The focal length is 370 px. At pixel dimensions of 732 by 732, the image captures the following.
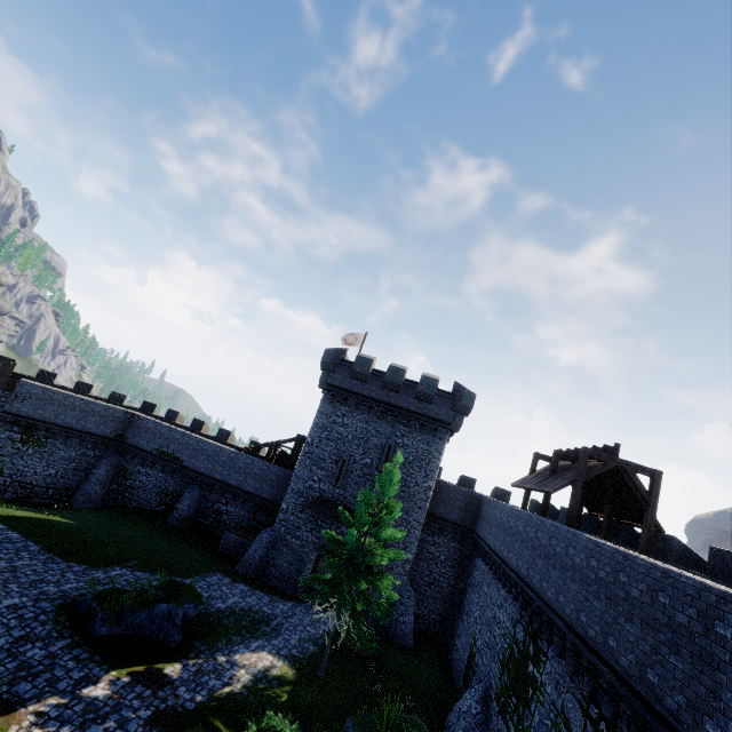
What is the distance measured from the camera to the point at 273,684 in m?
15.3

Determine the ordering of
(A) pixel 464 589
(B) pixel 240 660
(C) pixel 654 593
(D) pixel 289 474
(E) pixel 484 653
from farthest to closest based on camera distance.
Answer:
(D) pixel 289 474, (A) pixel 464 589, (E) pixel 484 653, (B) pixel 240 660, (C) pixel 654 593

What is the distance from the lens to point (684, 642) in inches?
273

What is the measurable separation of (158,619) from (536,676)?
14715 millimetres

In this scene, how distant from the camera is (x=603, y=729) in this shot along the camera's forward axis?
8984 mm

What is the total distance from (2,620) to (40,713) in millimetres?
4282

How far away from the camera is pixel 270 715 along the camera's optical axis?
11.9m

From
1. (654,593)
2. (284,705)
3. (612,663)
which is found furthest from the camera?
(284,705)

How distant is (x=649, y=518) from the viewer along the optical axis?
569 inches

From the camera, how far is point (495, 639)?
57.2ft

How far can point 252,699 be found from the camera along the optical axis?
13922 mm

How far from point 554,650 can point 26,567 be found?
22.2 m

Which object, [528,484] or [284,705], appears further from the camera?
[528,484]

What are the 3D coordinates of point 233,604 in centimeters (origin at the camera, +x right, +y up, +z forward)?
(-743, -1341, 2058)

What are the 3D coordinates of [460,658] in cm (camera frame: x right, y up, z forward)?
(566, -1754, 2197)

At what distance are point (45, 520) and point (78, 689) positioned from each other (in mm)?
14625

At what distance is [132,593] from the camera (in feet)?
53.0

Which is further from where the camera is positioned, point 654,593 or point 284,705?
point 284,705

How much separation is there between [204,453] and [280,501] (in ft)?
25.9

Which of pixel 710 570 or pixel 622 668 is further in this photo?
pixel 710 570

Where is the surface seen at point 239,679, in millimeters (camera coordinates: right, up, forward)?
(-5126, -12733, 14844)

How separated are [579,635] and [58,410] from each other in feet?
121

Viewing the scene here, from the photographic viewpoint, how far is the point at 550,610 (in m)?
12.4
